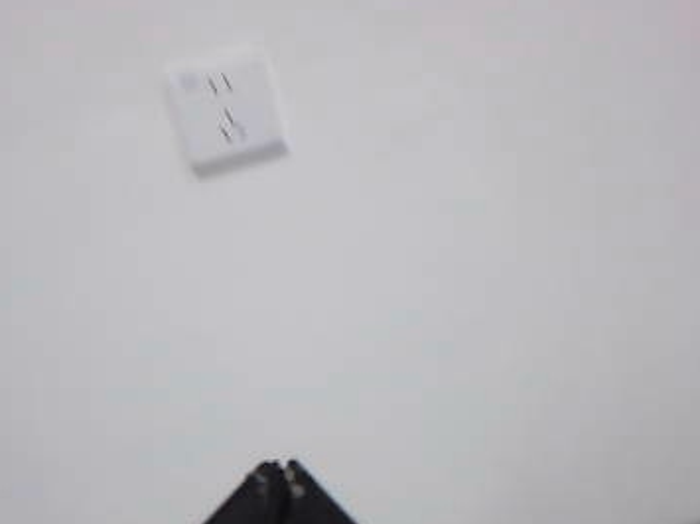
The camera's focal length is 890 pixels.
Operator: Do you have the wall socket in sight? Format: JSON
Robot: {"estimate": true}
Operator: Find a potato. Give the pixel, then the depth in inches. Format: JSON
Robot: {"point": null, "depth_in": null}
